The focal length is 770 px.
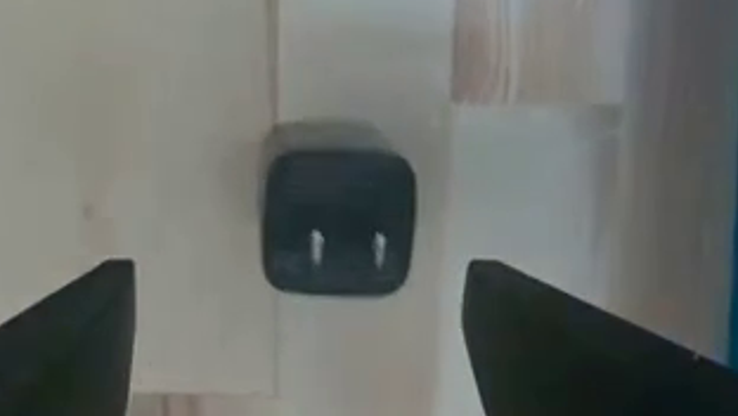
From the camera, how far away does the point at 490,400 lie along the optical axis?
0.104 meters

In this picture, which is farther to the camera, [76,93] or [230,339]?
[230,339]

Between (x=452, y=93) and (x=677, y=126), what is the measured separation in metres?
0.058

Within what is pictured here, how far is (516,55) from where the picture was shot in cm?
20.2

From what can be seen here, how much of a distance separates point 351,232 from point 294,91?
5.1 cm

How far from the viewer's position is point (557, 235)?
8.50 inches

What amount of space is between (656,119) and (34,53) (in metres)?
0.160

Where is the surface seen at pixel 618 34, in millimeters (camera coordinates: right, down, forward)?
(62, -44, 205)

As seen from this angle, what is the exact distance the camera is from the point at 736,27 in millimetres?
208

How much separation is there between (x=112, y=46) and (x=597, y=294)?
0.473 feet

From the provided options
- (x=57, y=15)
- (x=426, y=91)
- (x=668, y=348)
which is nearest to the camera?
(x=668, y=348)

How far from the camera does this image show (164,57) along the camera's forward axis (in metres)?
0.187

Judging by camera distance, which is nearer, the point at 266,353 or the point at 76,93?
the point at 76,93

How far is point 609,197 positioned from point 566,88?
3.2 cm

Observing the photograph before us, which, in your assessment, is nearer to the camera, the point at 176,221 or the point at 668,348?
the point at 668,348

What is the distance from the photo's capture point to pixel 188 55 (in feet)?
0.616

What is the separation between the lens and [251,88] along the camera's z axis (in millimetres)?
193

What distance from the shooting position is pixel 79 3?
0.588ft

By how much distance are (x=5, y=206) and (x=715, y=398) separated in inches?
6.71

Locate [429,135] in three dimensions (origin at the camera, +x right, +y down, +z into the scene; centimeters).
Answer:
(1.5, -1.9, 20.4)

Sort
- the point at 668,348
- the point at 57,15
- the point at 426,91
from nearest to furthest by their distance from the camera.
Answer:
1. the point at 668,348
2. the point at 57,15
3. the point at 426,91

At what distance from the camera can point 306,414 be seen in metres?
0.219

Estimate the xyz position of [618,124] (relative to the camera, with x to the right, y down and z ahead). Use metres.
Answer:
(0.063, -0.022, 0.211)
